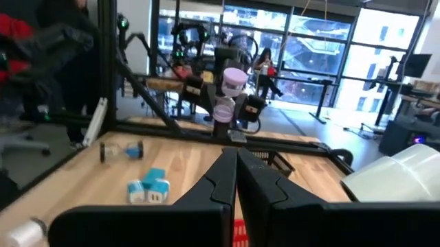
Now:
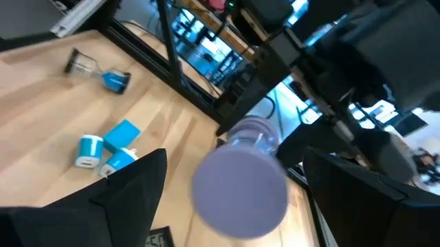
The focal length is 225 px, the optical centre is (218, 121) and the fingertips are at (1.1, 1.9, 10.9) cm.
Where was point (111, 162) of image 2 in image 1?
[152, 189]
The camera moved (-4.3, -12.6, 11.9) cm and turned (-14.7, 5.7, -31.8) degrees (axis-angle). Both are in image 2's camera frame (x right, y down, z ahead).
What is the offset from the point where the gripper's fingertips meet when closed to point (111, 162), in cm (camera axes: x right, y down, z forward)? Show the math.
Same point in image 1: (152, 189)
Lens distortion: small
With the camera's turn undone = (152, 189) rotated by (14.7, -5.7, 31.8) degrees = (119, 82)
Shift in y = 82 - 162 = -80 px
Pixels from centre = 82 - 121 = -39 px
Depth = (focal length × move down - pixels from centre × move ahead) / shift = (225 × (-12.6) - (-39) × 11.9) / (-80) = (-2835 - (-464.1)) / (-80) = -2370.9 / (-80) = 29.6 cm
Right of the camera = (x - centre x) × depth / focal length = (111 - 218) × 29.6 / 225 = -14.1 cm
Down from the camera = (y - centre y) × depth / focal length = (162 - 121) × 29.6 / 225 = 5.4 cm
From the fingertips = (right, down, depth) - fingertips = (-14.1, 5.4, 29.6) - (1.1, 1.9, 10.9) = (-15.2, 3.5, 18.7) cm
Between the fingers? no
